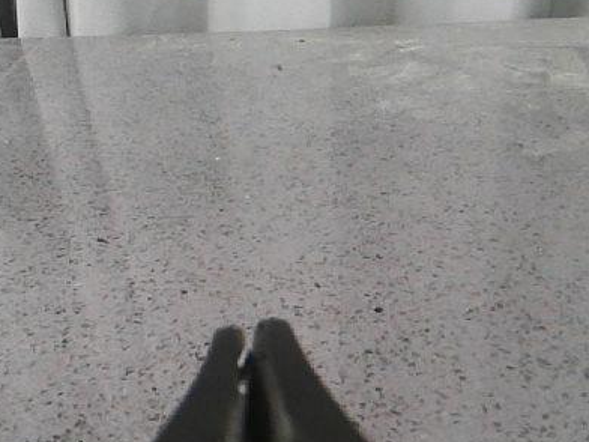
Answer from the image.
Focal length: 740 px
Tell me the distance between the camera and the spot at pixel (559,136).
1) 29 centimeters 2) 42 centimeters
2) 42 centimeters
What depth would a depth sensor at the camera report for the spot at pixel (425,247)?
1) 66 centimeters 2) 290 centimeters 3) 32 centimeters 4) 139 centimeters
3) 32 centimeters
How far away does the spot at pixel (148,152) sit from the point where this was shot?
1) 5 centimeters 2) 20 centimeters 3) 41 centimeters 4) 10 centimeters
3) 41 centimeters
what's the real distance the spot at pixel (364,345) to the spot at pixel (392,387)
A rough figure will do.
2 centimeters
